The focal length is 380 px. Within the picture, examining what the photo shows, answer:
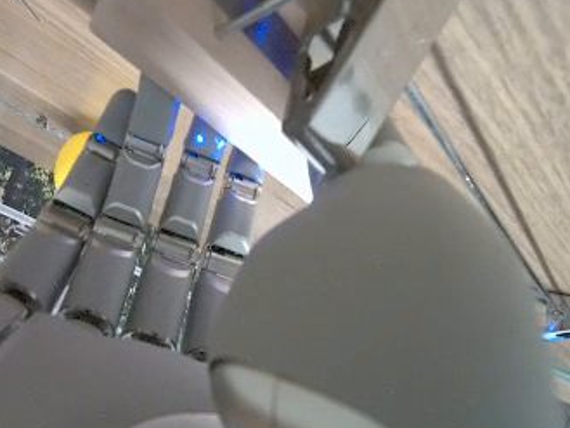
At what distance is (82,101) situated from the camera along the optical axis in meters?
0.242

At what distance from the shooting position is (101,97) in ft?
0.740

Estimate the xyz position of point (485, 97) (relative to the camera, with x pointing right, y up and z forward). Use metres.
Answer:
(0.057, 0.031, 0.134)

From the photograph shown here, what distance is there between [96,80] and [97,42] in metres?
0.041

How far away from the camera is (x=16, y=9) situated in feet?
0.539

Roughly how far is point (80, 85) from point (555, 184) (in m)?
0.233

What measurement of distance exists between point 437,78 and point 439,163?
0.050 metres

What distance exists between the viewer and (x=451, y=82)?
0.433 feet

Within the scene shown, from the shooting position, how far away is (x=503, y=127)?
0.476 ft

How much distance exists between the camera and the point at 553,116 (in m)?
0.135

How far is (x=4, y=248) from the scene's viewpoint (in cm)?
49.7

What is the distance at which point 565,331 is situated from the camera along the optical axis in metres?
0.293

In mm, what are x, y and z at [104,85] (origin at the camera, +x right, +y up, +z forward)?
(-103, 68, 208)

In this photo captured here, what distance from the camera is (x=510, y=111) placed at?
137 mm

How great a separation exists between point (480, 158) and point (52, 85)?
0.786ft

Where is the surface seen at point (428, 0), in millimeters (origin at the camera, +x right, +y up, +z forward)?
(27, 39, 90)
